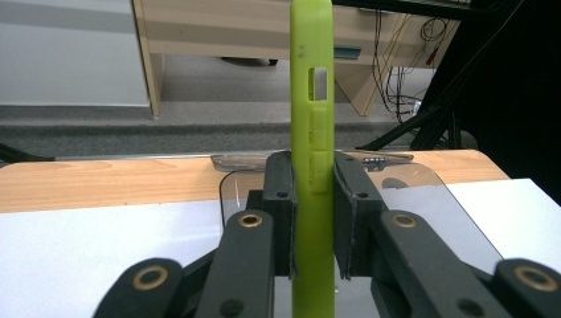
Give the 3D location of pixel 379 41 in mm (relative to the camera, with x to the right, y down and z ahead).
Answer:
(475, -569, 1390)

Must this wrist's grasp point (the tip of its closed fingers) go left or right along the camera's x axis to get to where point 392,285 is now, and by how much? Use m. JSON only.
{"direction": "right", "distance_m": 0.017}

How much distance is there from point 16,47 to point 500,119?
2031mm

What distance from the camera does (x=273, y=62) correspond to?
2080mm

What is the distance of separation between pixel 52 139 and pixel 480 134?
6.524 feet

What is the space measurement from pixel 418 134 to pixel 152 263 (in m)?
1.665

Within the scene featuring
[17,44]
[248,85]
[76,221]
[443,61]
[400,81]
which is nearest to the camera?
[76,221]

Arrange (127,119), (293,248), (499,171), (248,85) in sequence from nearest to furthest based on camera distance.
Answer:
(293,248)
(499,171)
(127,119)
(248,85)

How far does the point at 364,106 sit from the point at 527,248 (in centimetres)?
144.2

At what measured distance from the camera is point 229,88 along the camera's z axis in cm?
174.8

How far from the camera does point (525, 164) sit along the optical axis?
120.9 cm

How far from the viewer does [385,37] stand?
138.1 cm

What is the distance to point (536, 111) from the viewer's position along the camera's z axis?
3.792 ft

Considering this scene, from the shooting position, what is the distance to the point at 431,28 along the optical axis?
1.391 m

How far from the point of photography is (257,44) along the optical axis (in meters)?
1.298

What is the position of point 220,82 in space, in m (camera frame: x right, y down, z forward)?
(-0.377, -0.469, 1.774)

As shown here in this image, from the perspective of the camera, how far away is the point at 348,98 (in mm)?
1908

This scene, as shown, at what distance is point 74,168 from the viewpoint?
0.382 metres

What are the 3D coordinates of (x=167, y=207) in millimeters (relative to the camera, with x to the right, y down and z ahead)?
(-135, 57, 339)

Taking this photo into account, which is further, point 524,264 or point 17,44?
point 17,44

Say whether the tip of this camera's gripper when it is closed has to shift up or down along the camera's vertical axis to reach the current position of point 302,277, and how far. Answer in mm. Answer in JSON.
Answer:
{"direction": "down", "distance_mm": 32}

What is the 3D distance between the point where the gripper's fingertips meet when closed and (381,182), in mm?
240

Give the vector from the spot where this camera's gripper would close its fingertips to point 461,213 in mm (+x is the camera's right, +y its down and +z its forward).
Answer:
(165, 46, 163)

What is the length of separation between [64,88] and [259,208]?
1.504 m

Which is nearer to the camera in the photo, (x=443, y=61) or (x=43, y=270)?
(x=43, y=270)

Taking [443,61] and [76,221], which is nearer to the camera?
[76,221]

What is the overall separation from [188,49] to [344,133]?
0.932 meters
